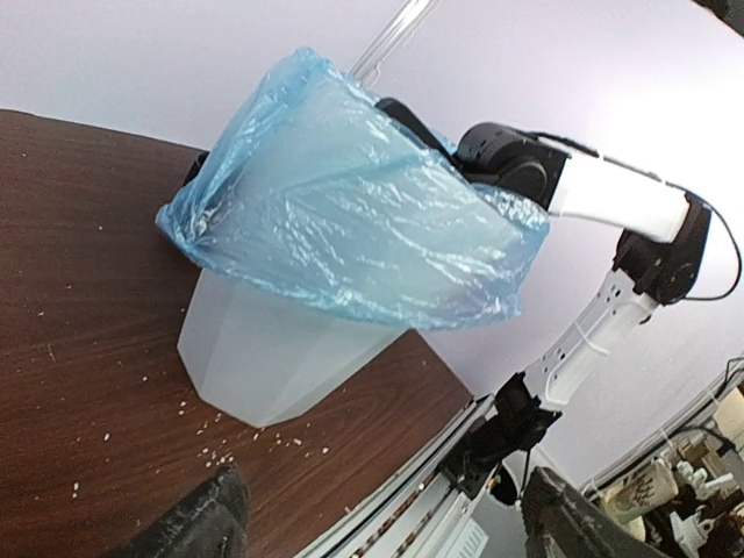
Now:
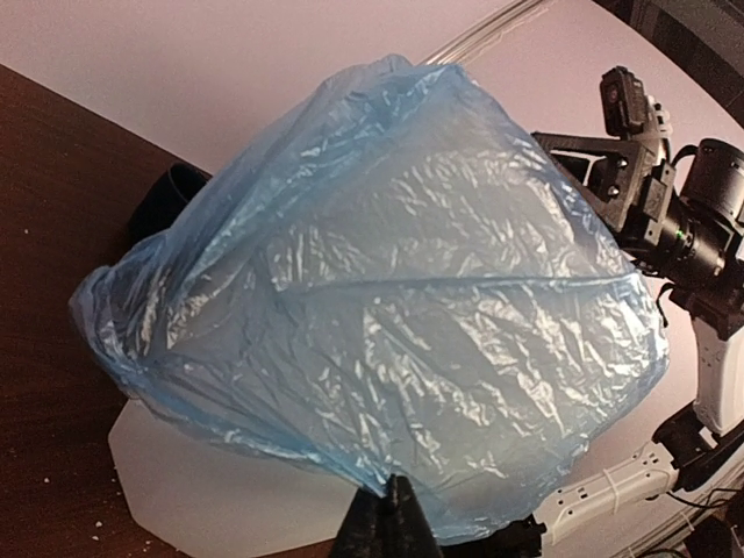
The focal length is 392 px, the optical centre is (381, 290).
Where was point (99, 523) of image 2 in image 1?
[183, 403]
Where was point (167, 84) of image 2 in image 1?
[177, 93]
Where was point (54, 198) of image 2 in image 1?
[112, 201]
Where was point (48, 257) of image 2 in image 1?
[120, 242]
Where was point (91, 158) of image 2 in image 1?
[132, 167]
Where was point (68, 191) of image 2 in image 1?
[121, 194]
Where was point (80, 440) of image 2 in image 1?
[164, 352]
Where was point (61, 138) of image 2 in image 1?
[104, 158]
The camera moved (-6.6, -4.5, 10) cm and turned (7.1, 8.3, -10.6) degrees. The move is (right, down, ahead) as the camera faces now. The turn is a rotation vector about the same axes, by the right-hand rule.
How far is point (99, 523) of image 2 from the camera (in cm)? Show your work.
In image 1: (183, 403)
Lens distortion: too large to triangulate
Depth by eye ≈ 16.8 cm
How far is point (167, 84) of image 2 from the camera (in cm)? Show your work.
In image 1: (177, 93)
Lens distortion: too large to triangulate
Depth by eye ≈ 48.6 cm
